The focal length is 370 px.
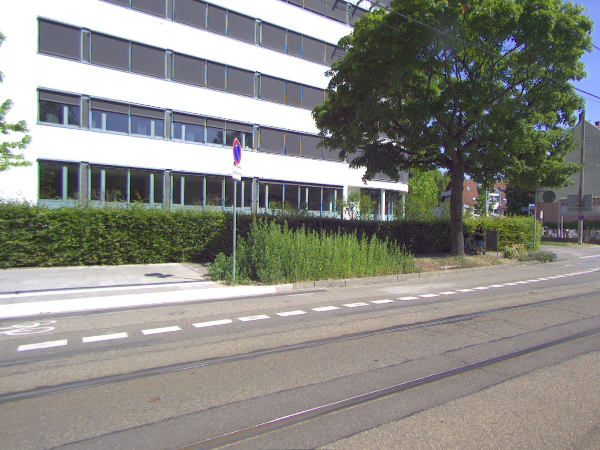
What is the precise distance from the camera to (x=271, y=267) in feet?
30.2

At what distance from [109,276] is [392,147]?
11312 millimetres

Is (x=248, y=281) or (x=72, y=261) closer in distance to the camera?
(x=248, y=281)

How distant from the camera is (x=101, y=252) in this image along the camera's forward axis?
11.5 m

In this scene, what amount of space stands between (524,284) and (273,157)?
1674 cm

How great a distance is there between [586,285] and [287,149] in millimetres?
17603

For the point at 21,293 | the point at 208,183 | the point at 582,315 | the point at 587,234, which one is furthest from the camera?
the point at 587,234

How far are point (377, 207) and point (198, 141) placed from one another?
14.6 metres

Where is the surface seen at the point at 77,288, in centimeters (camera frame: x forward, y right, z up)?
(721, -434, -119)

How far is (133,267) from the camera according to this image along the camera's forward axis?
1039 centimetres

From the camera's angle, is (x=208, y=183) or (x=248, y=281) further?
(x=208, y=183)

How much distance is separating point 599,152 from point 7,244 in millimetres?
62120

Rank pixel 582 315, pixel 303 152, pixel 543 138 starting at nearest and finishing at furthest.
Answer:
pixel 582 315, pixel 543 138, pixel 303 152

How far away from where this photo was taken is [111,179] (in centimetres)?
2489

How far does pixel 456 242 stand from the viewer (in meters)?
14.7

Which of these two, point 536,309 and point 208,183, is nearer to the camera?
point 536,309

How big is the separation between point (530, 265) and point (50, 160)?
23453 millimetres

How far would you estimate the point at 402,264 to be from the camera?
38.8 ft

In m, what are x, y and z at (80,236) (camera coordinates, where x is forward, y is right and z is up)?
(11.13, -6.60, -0.33)

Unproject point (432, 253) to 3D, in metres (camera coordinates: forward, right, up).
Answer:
(16.75, 6.03, -1.25)

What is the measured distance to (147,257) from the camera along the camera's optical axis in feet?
40.0

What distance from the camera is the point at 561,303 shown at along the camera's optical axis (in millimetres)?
6981

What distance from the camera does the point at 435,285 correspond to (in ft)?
29.4
